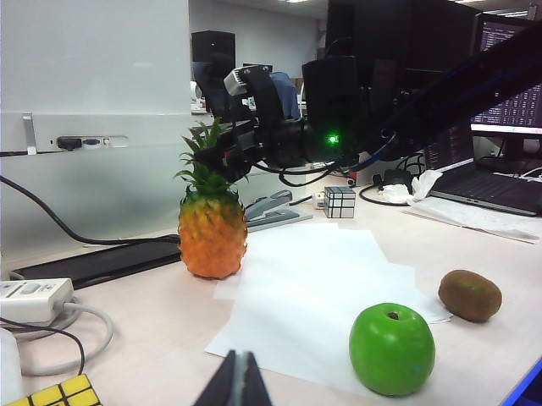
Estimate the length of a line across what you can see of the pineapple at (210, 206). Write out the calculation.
Actual size: about 21.2 cm
Opposite edges: (207, 126), (214, 278)
Size in the image = sqrt((214 - 207)^2 + (278 - 126)^2) = 152 px
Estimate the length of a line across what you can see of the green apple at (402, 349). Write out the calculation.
Actual size: about 7.5 cm
Opposite edges: (350, 349), (434, 349)
Size in the image = 434 - 350 = 84 px
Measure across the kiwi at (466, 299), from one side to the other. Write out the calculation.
Actual size: about 5.5 cm
Opposite edges: (459, 315), (479, 275)
Size in the image = sqrt((479 - 459)^2 + (315 - 275)^2) = 45 px
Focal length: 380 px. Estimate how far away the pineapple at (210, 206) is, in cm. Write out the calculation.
Depth = focal length * actual size / size in the image = 380 * 21.2 / 152 = 53.0 cm
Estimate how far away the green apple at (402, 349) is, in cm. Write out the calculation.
Depth = focal length * actual size / size in the image = 380 * 7.5 / 84 = 33.9 cm
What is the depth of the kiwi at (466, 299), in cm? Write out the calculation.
Depth = focal length * actual size / size in the image = 380 * 5.5 / 45 = 46.4 cm
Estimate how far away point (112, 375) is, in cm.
37.3
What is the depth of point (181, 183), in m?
0.758
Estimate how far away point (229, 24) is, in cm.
546.6
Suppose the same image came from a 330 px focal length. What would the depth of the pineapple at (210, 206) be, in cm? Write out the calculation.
Depth = focal length * actual size / size in the image = 330 * 21.2 / 152 = 46.0 cm
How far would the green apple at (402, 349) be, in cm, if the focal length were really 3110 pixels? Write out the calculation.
Depth = focal length * actual size / size in the image = 3110 * 7.5 / 84 = 277.7 cm
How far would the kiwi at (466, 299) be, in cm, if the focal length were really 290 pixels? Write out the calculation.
Depth = focal length * actual size / size in the image = 290 * 5.5 / 45 = 35.4 cm
